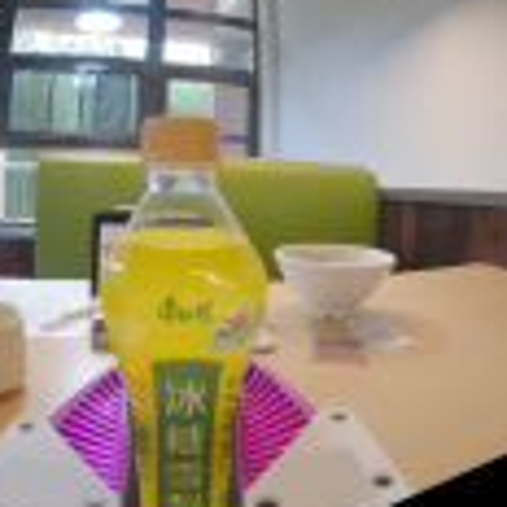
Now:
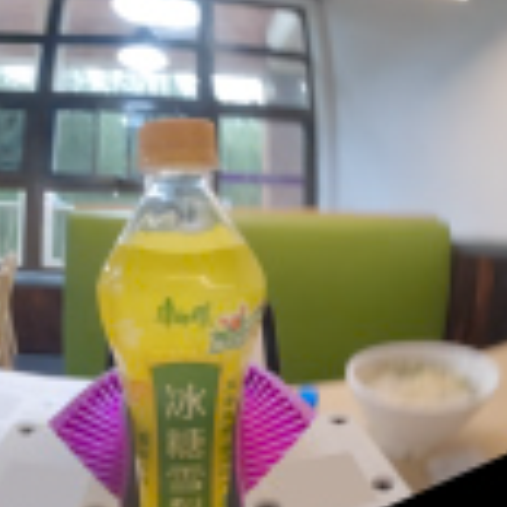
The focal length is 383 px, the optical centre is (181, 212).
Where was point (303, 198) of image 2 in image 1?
[246, 153]
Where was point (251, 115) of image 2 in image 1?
[198, 77]
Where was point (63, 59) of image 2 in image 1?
[19, 22]
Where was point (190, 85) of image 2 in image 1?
[140, 47]
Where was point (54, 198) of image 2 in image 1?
[8, 156]
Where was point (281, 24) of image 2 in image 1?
out of view
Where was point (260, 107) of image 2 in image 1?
[206, 69]
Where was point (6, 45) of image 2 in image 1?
out of view
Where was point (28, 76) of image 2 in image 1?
out of view
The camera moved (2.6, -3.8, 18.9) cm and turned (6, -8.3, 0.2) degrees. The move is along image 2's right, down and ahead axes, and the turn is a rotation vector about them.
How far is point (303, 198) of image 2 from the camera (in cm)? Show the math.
In image 1: (246, 153)
Lens distortion: small
With the camera's turn undone = (246, 153) rotated by (-6, 8.3, -0.2) degrees = (304, 192)
Parallax in y = 192 - 198 = -6 px, too small to triangulate
Estimated depth ~ 316.7 cm
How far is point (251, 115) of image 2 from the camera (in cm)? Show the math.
In image 1: (198, 77)
Lens distortion: too large to triangulate
Estimated depth ~ 308.1 cm
